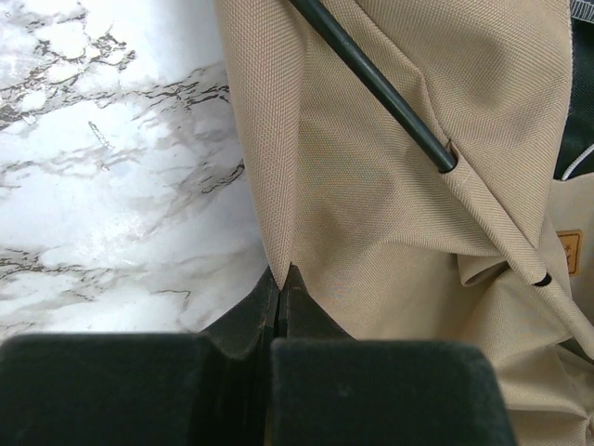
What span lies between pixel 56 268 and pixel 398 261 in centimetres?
15.1

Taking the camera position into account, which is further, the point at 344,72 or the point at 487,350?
the point at 487,350

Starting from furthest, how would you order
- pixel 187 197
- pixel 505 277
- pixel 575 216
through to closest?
pixel 575 216
pixel 505 277
pixel 187 197

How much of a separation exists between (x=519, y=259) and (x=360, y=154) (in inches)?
3.00

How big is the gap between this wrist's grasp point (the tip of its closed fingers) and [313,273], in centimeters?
2.6

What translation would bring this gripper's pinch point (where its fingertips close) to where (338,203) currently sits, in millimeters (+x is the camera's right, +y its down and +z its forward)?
(23, -29, 6)

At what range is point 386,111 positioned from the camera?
0.135 m

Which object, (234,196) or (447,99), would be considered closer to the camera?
(447,99)

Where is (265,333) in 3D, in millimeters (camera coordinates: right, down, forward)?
(-8, 24, 81)

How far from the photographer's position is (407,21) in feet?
0.385

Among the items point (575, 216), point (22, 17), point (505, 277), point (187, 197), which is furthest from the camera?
point (575, 216)

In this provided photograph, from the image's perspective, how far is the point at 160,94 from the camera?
0.438ft

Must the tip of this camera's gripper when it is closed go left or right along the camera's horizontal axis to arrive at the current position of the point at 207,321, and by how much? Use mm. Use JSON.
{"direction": "left", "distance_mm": 41}

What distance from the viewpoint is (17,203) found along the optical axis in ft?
0.442

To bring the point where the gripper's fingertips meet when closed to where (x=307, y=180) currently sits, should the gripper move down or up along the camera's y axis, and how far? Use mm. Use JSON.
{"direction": "up", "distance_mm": 38}

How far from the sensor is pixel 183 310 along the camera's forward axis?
0.178m

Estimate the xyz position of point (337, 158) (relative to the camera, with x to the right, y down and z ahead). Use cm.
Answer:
(1.5, -2.8, 14.6)

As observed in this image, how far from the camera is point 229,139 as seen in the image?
14.9cm

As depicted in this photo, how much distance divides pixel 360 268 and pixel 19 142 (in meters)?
0.142

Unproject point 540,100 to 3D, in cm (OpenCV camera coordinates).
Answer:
(8.5, -4.5, 12.7)

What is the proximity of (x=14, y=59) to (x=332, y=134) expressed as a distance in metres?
0.110

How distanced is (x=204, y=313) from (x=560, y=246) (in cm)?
17.9

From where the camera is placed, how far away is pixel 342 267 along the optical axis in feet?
0.548

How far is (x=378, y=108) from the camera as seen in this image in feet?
0.442

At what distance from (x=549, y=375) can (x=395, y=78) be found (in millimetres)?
177

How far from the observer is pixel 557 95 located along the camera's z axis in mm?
126

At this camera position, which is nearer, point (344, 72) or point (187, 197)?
point (344, 72)
